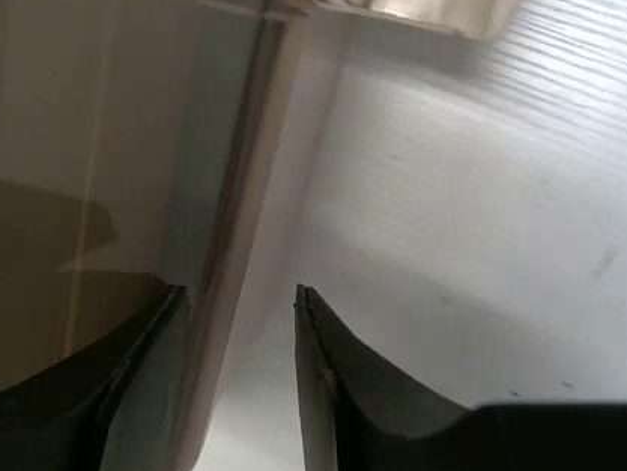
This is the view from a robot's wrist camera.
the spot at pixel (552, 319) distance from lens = 259 millimeters
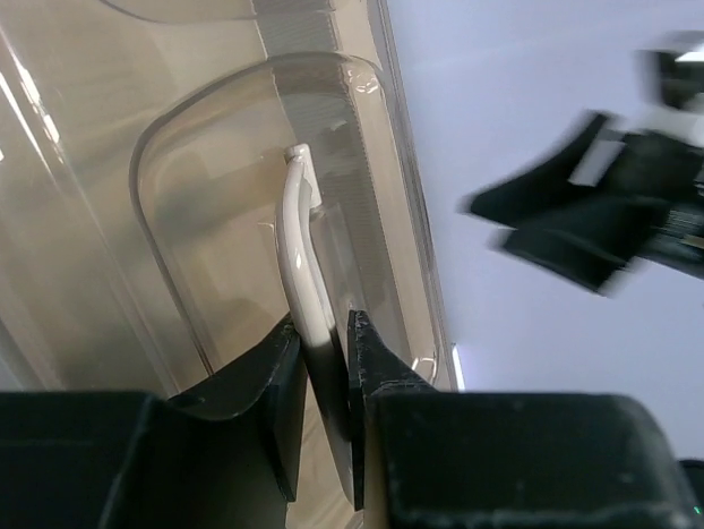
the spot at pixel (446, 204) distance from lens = 726 millimeters
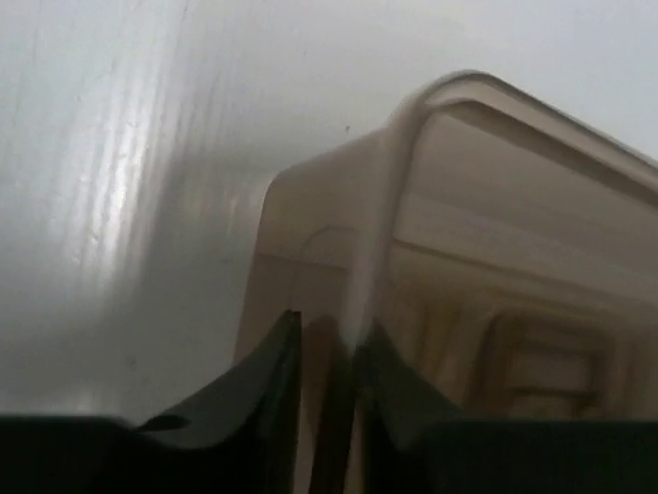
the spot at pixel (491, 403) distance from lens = 261 millimeters
